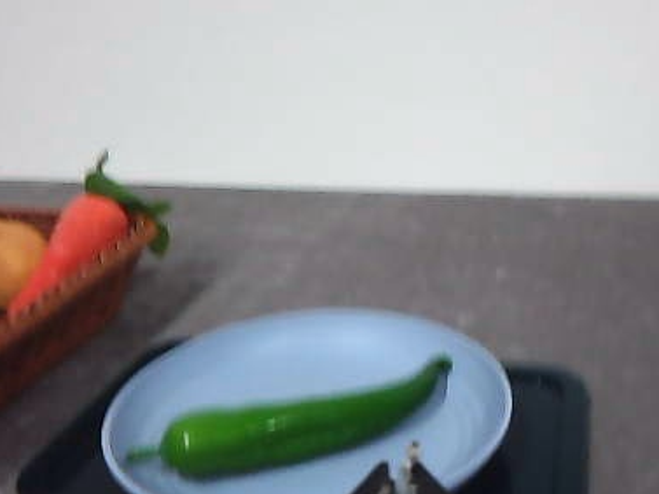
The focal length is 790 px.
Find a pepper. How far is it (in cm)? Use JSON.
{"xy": [212, 442], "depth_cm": 36.3}
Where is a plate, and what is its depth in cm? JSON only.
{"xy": [292, 355], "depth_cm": 47.9}
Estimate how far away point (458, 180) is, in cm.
77.2
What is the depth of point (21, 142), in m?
0.846
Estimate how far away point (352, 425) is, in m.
0.387
